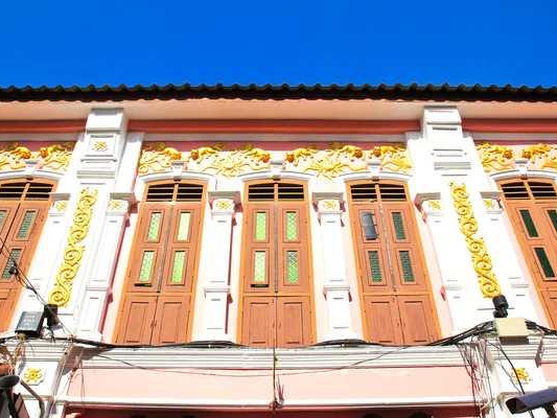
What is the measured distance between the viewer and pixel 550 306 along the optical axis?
245 inches

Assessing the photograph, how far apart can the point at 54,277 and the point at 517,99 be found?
7013 mm

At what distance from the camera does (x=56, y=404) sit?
5240mm

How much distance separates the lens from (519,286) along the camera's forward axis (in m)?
6.19

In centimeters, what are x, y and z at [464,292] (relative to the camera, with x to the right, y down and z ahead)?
(219, 98, 616)

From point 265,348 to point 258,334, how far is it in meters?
0.47

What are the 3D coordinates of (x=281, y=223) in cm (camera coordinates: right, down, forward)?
(4, 19, 711)

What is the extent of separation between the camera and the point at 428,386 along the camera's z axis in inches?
210

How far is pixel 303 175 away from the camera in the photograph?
301 inches

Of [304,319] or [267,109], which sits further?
[267,109]

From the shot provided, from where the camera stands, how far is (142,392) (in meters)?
5.30

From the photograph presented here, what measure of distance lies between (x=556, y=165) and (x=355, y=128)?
3.03m

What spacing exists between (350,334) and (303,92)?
3.86 metres

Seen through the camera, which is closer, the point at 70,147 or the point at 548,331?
the point at 548,331

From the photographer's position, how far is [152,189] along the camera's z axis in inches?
297

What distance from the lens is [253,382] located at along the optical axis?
5344 millimetres

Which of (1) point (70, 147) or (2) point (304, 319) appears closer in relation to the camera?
(2) point (304, 319)

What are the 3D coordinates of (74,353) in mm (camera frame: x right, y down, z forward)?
(-2157, 1532, 5541)

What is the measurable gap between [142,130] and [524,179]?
579 cm

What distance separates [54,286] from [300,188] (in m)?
3.48

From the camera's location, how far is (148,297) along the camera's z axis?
6.35 meters
